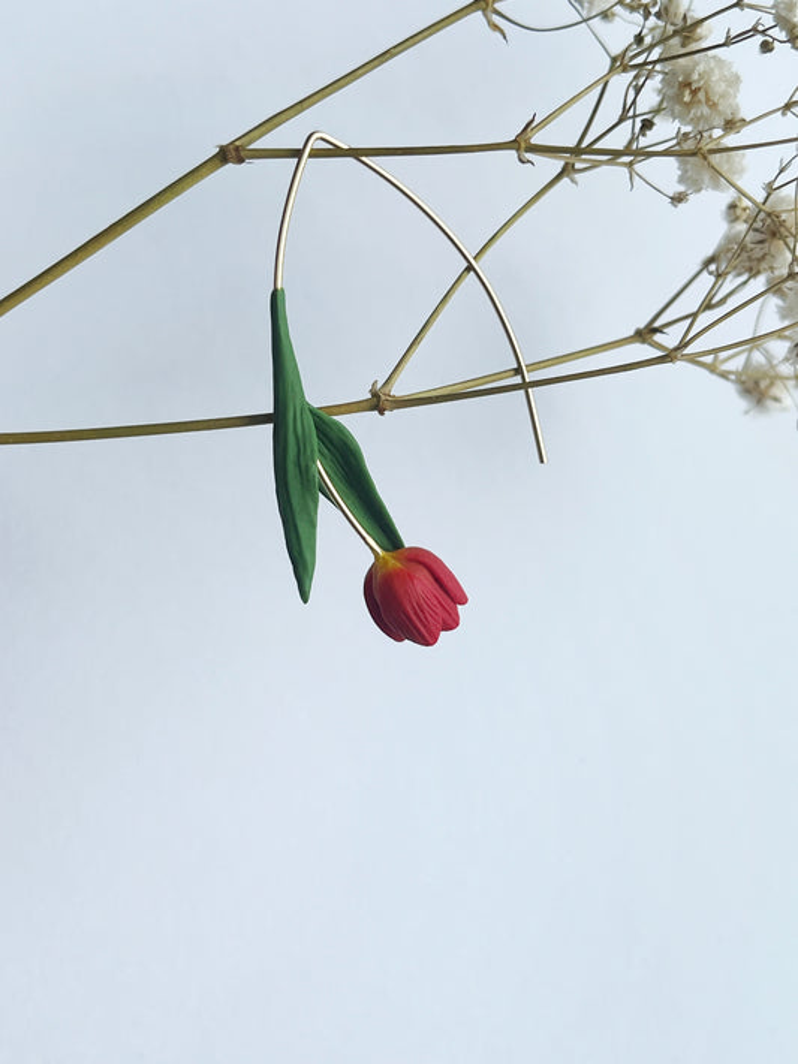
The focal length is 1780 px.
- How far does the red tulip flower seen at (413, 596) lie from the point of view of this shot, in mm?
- About 188 millimetres from the camera.
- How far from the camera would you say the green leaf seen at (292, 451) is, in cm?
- That's 18.3 centimetres.
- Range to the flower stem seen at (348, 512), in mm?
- The camera is 187 millimetres from the flower stem seen at (348, 512).
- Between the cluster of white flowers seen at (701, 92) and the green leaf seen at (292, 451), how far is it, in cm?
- Approximately 6.3 centimetres.
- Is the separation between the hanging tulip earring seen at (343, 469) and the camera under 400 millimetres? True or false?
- True.
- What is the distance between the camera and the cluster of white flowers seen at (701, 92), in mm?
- I'd say 200 millimetres.
